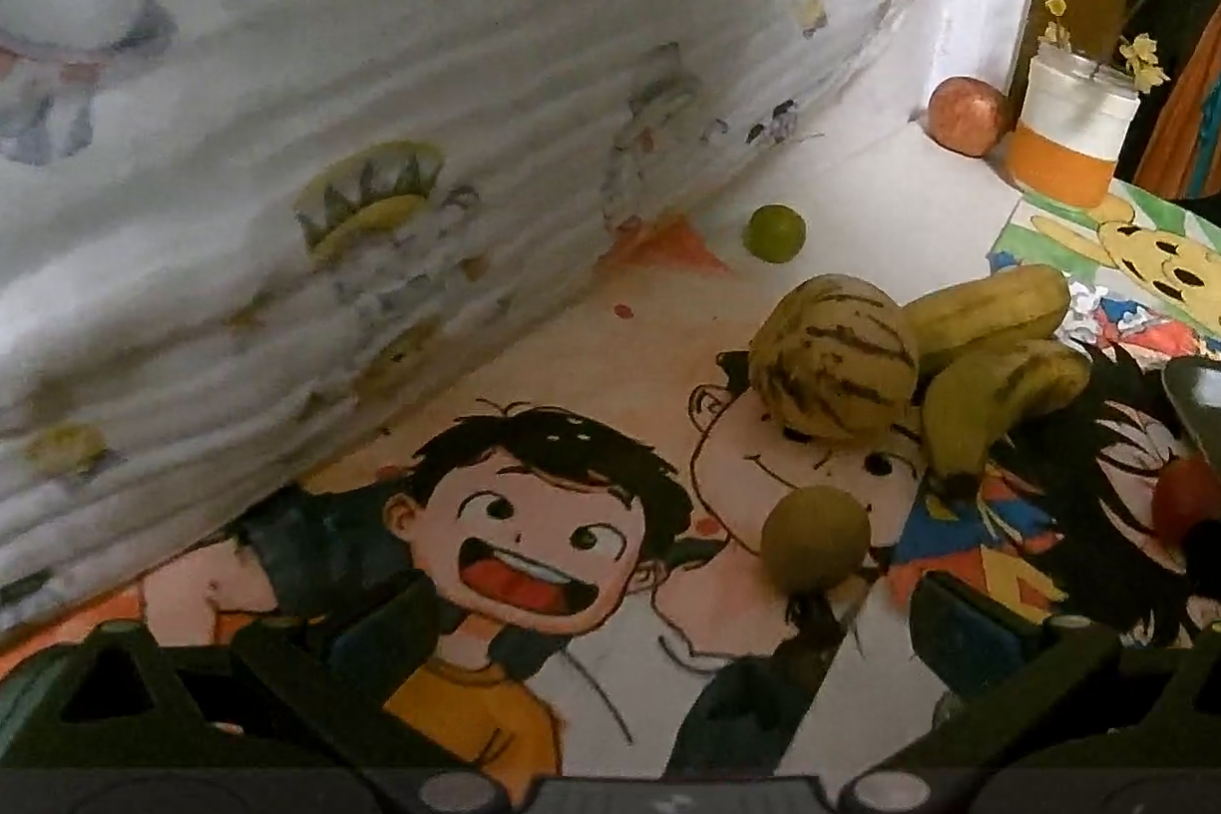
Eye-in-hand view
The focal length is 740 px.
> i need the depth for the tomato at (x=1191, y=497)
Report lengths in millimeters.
202 millimeters.
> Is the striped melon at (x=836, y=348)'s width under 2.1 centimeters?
No.
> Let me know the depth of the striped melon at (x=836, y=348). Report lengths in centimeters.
20.6 centimeters.
